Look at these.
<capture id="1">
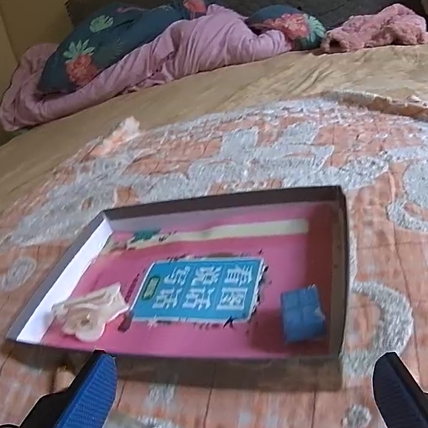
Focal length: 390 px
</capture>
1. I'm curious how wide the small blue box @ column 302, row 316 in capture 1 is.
roughly 3.0 centimeters
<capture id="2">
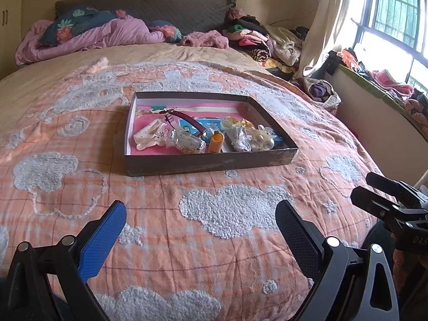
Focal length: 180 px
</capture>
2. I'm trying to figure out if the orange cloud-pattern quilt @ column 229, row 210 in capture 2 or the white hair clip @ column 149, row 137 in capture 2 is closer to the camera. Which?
It looks like the orange cloud-pattern quilt is nearer.
